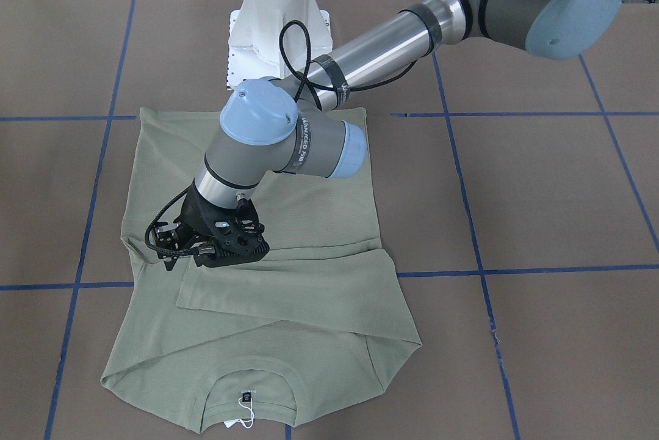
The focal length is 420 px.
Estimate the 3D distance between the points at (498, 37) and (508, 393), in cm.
60.4
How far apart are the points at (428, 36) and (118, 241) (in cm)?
68.4
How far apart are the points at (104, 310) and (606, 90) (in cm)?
127.9
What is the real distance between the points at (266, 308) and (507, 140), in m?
0.692
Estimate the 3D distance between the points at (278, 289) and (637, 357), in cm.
69.7
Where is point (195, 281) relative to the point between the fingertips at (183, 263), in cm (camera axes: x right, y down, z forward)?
-2.0, 4.9, 14.3
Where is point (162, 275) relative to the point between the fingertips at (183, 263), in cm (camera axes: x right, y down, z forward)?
-8.5, 3.7, 14.4
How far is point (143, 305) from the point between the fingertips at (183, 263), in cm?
18.6
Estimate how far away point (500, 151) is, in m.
0.982
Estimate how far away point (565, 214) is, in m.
0.926
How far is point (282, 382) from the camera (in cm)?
75.1
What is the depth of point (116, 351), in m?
0.750
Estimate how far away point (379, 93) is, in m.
1.044
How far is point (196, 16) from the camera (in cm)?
112.6
